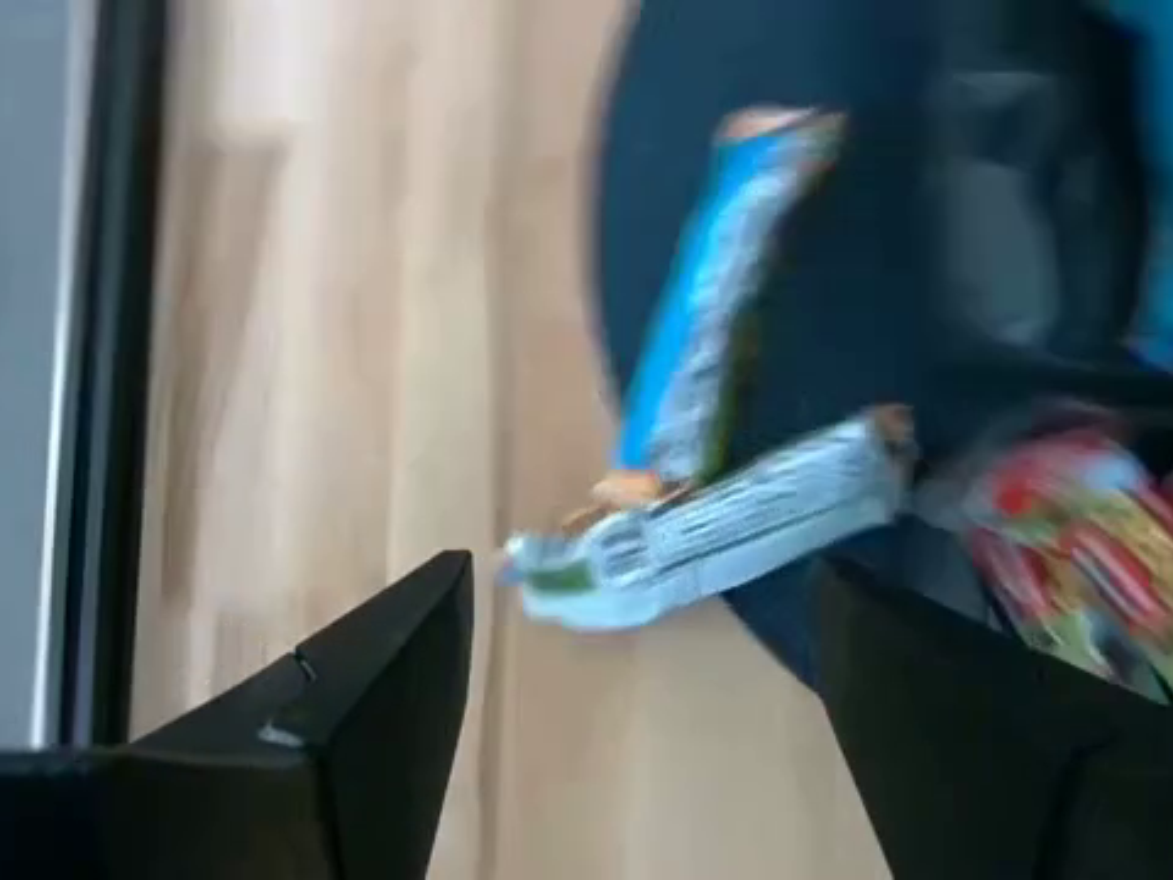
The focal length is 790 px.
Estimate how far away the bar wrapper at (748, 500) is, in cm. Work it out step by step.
True size: about 12.3 cm
Edges: (523, 591), (909, 436)
Size in the image = sqrt((909 - 523)^2 + (591 - 436)^2) = 416 px
Depth = focal length * true size / size in the image = 790 * 12.3 / 416 = 23.4 cm
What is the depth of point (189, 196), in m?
0.289
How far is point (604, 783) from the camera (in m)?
0.259
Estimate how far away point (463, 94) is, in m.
0.273
